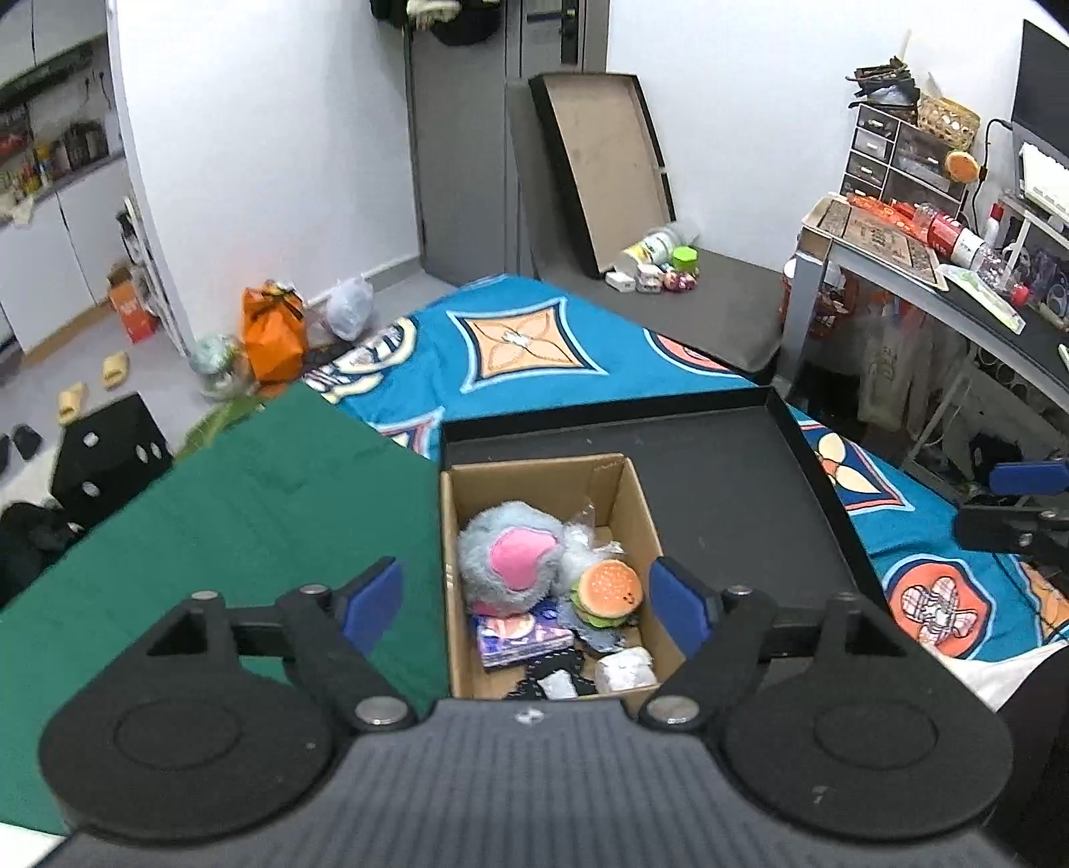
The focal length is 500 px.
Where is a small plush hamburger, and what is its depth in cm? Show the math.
Position in the image: (606, 591)
Edges: (575, 611), (639, 579)
Apparent size = √((639 − 575)² + (611 − 579)²) = 72 px
Actual size ≈ 5.4 cm
Distance = focal length × actual size ÷ apparent size = 500 × 5.4 ÷ 72 = 37.5 cm
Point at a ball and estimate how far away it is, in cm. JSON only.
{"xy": [512, 558], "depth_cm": 35.3}
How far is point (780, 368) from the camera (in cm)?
84.0
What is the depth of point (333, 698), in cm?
6.0
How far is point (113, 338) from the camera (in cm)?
153.3
